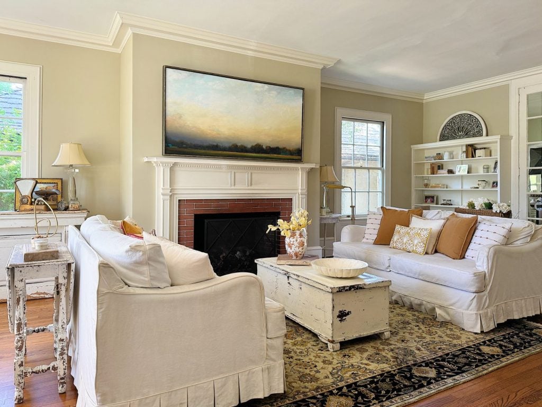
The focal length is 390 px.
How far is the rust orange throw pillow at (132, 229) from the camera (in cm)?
297.5
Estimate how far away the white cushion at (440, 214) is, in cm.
403.5
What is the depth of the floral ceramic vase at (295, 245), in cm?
331.8
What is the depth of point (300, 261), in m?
3.27
